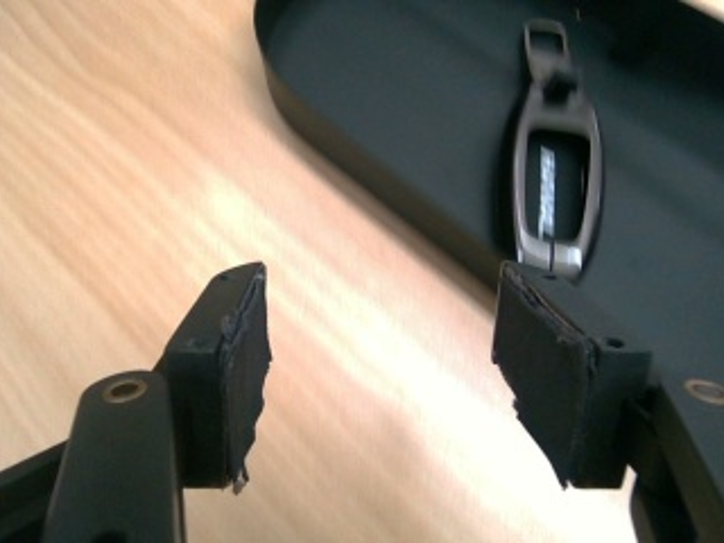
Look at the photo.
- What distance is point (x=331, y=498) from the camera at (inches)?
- About 6.6 in.
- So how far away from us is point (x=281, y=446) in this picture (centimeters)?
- About 17.3 cm.
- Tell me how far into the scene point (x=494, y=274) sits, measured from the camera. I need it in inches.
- About 7.4 in.
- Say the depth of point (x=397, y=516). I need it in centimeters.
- About 16.5 cm.
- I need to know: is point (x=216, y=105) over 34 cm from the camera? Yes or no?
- No.
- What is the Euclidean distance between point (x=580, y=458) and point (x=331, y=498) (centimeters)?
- About 11.4 cm.
